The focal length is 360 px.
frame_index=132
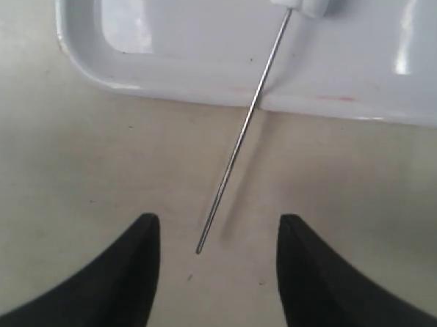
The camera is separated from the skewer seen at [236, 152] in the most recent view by 18 cm.
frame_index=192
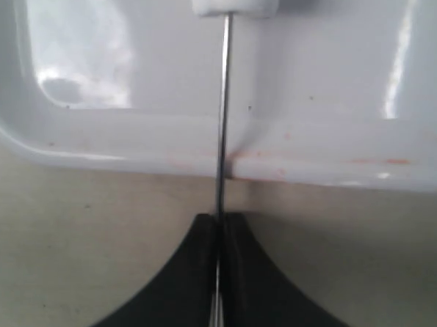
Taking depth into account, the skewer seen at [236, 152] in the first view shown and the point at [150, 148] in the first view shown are 5 cm apart.
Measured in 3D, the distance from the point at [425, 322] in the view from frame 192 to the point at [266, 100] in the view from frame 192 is 9 cm.
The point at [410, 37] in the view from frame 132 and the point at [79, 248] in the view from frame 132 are 20 cm apart.
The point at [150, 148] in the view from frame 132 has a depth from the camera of 19 cm.
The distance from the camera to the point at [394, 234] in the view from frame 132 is 17 cm.
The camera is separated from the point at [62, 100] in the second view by 13 cm.
